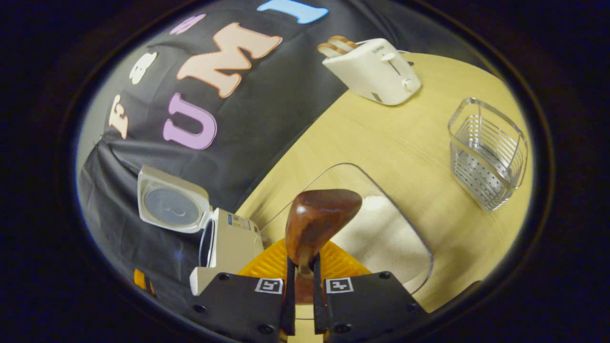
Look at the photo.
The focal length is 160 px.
Measured in 3D, the distance from the spot at column 275, row 163 to the spot at column 382, row 247 is 25.7 inches.
Measured from the camera, the spot at column 332, row 76 is 19.7 inches away.
The range from the camera to the spot at column 255, row 140 is 25.4 inches.
The spot at column 382, row 247 is at a depth of 7.0 inches.
